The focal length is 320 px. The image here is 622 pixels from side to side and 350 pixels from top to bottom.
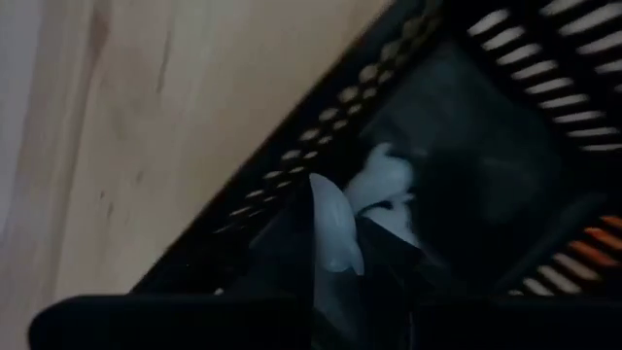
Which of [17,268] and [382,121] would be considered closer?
[382,121]

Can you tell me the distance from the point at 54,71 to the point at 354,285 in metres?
0.137

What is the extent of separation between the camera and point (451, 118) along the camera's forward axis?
0.358ft

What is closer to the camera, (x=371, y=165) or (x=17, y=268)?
(x=371, y=165)

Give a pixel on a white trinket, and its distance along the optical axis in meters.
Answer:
(331, 228), 0.098 meters

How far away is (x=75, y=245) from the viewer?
13.1 cm

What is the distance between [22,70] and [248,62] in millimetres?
88

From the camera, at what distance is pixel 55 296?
0.443 feet

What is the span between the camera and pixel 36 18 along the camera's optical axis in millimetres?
116

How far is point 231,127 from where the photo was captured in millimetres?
119

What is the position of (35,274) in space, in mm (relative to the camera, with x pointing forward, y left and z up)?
(134, 120, -41)

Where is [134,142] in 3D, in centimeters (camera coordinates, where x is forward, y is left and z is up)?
(12.2, 7.0, 1.4)

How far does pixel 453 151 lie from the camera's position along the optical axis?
111mm

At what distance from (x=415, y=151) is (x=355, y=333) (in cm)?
6.7

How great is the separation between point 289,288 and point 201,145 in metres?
0.079

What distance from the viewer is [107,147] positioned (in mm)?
123

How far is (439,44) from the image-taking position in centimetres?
10.5
